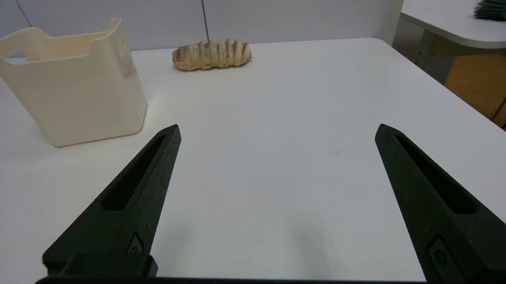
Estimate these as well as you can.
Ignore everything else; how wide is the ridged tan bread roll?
About 5.2cm.

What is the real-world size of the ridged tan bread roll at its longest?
About 15.0cm.

